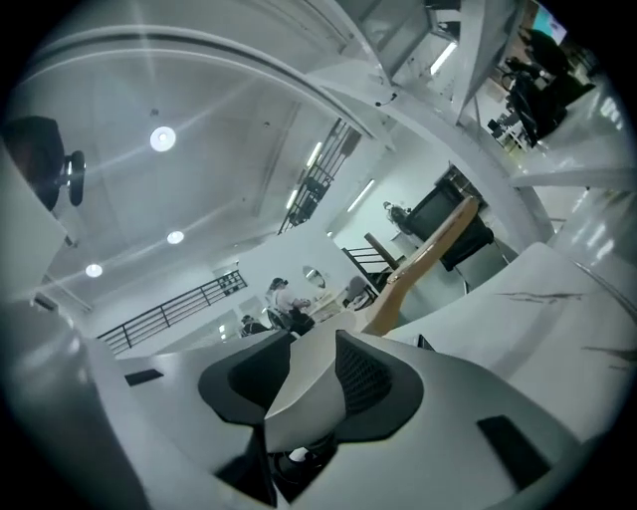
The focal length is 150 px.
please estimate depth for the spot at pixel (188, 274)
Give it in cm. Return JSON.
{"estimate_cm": 444}
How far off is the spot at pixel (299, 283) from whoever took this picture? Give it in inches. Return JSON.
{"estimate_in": 127}
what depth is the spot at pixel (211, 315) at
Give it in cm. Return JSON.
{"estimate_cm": 378}
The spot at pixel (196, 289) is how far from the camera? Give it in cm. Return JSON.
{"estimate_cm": 415}
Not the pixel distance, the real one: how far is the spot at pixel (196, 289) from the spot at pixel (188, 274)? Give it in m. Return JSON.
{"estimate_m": 0.82}
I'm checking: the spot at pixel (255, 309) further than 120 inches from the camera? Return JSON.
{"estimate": true}
